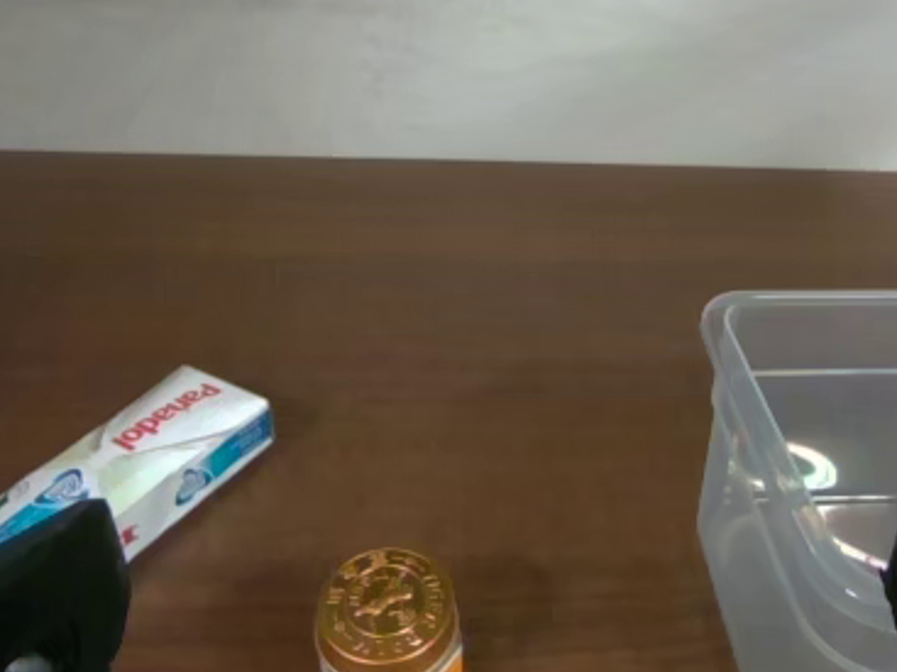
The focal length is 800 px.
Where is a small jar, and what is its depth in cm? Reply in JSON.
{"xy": [392, 648], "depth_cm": 21.5}
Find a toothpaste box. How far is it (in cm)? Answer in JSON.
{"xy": [184, 438], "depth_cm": 31.2}
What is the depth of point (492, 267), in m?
0.50
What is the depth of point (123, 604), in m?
0.10
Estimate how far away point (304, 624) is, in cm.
27.4
